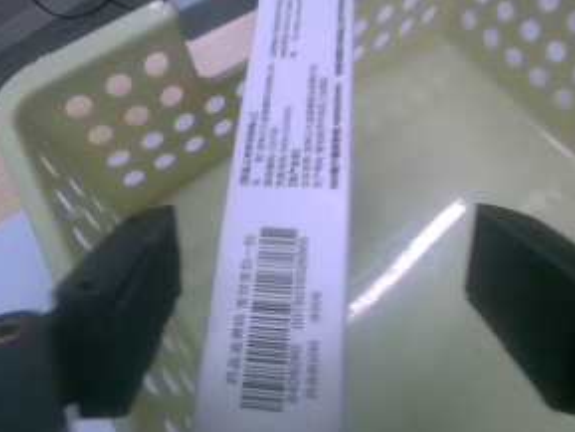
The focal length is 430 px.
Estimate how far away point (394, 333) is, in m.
0.172
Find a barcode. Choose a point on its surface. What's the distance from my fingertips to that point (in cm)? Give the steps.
Where the fingertips would meet: at (319, 233), depth ≈ 11.4 cm
Barcode: at (263, 379), depth ≈ 8.1 cm
Forward = object depth − fingertip depth = 8.1 − 11.4 = -3.3 cm
Right of the fingertips ≈ -1.3 cm
Down from the fingertips ≈ 2.5 cm
Distance = √(forward² + right² + down²) = √((-3.3)² + (-1.3)² + 2.5²) = 4.3 cm
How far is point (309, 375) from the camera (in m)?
0.081
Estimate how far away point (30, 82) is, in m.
0.133
